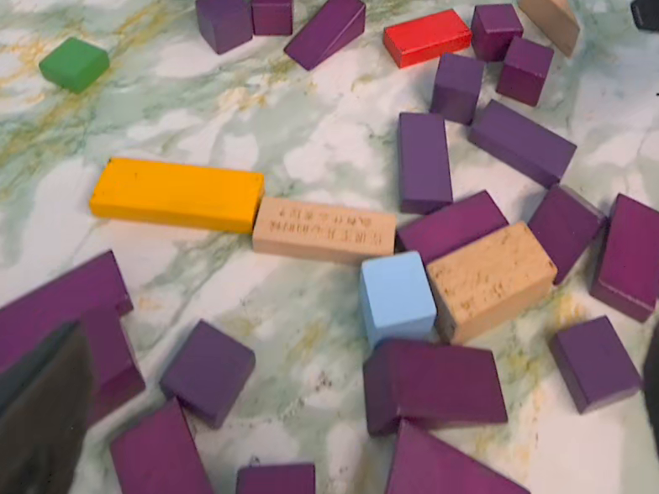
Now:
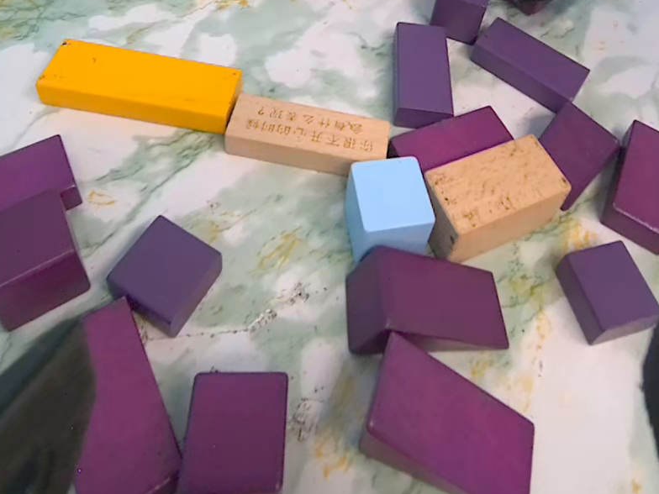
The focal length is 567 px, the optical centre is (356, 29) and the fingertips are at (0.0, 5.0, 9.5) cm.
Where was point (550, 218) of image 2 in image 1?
[543, 294]
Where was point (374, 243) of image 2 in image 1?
[384, 335]
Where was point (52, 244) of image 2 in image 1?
[113, 360]
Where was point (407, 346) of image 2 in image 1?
[415, 431]
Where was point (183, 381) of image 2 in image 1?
[228, 471]
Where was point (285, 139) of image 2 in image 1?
[304, 238]
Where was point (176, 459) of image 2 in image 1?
out of view
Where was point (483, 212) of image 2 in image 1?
[479, 301]
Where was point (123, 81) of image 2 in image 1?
[161, 193]
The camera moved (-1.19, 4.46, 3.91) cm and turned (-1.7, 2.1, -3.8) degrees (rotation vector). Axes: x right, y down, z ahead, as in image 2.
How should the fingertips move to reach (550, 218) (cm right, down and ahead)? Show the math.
In image 1: (543, 294)
Lens distortion: small, but non-square pixels can throw off triangulation
Estimated depth: about 25.7 cm
Right of the camera: about 8.8 cm
Down from the camera: about 8.0 cm
From the fingertips = (right, down, depth) - fingertips = (8.8, 8.0, 25.7) - (0.0, 5.0, 9.5) = (8.8, 3.0, 16.2) cm
Between the fingers? no
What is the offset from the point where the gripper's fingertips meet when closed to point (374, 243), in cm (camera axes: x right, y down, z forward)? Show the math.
In image 1: (384, 335)
Lens distortion: small, but non-square pixels can throw off triangulation
Estimated depth: about 22.4 cm
Right of the camera: about 0.7 cm
Down from the camera: about 7.9 cm
From the fingertips = (right, down, depth) - fingertips = (0.7, 7.9, 22.4) - (0.0, 5.0, 9.5) = (0.7, 2.9, 12.9) cm
Between the fingers? no
